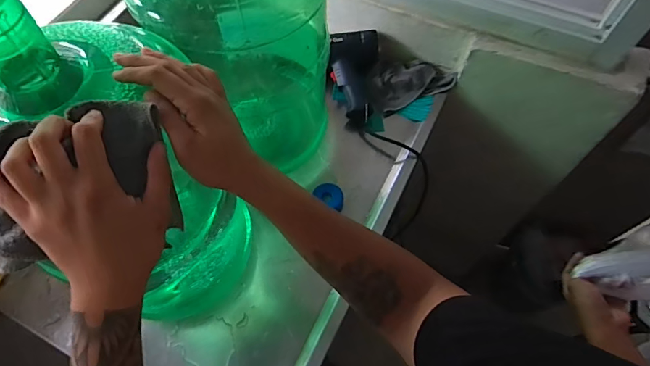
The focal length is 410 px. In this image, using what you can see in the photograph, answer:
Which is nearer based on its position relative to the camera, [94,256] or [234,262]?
[94,256]

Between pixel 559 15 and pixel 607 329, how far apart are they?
0.505m

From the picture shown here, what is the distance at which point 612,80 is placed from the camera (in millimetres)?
695

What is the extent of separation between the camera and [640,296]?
58.5 centimetres

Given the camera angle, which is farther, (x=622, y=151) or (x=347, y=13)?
(x=622, y=151)

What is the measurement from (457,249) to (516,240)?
0.558ft

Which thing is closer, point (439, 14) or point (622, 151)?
point (439, 14)

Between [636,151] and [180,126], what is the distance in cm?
102.2

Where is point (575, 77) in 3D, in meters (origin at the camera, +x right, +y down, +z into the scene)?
(0.422, -0.177, 0.716)

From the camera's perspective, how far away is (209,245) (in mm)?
637

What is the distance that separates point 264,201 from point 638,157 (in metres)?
0.962

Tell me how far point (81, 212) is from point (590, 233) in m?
1.287

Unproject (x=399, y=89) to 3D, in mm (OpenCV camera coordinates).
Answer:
(148, -186, 837)

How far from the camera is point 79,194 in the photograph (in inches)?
11.70

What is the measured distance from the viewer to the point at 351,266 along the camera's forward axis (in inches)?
15.67

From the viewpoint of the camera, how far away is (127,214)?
31.7cm

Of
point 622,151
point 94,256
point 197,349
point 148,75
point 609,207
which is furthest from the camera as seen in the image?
point 609,207

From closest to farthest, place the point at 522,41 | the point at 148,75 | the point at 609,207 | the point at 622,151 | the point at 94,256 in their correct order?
1. the point at 94,256
2. the point at 148,75
3. the point at 522,41
4. the point at 622,151
5. the point at 609,207

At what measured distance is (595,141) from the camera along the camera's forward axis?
0.778m

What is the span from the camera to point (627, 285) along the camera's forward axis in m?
0.582

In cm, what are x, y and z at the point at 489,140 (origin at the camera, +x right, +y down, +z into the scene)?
(38.9, -9.8, 99.2)

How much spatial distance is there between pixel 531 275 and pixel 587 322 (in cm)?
71.9

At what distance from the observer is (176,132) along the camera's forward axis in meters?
0.348
